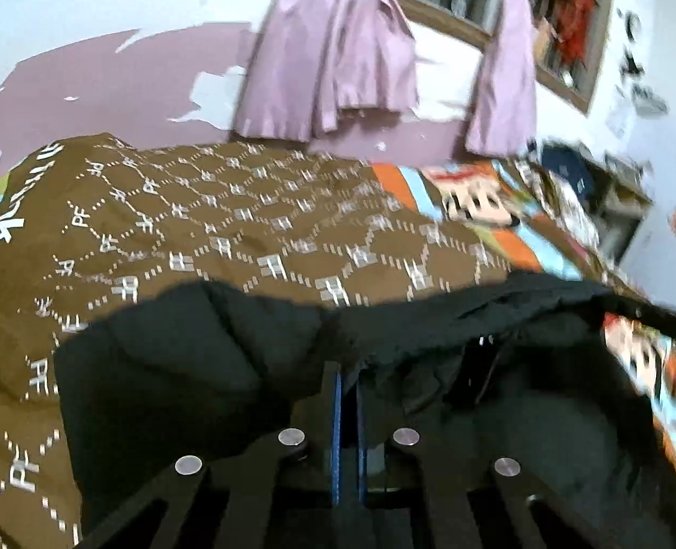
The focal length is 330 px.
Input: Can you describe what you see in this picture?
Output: A dark piece of fabric is held up in front of my gripper over a bed with a patterned brown cover, with pinkish-purple curtains and a peeling wall behind it.
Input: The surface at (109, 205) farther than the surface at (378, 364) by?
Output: Relative to the surface at (378, 364), the surface at (109, 205) is further back by 0.251 metres.
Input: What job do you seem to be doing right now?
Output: I seem to be handling a dark cloth or garment on a bed, perhaps to fold it.
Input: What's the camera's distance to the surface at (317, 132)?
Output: The z-distance from the camera to the surface at (317, 132) is 0.743 metres.
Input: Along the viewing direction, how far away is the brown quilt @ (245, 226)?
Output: From where the picture was taken, the brown quilt @ (245, 226) is about 0.455 metres away.
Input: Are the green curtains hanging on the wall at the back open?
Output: The curtains are pinkish-purple, not green; they're parted.
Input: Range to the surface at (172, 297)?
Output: In this image, the depth of the surface at (172, 297) is roughly 0.200 metres.
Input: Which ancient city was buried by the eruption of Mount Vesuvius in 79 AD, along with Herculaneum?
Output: Pompeii
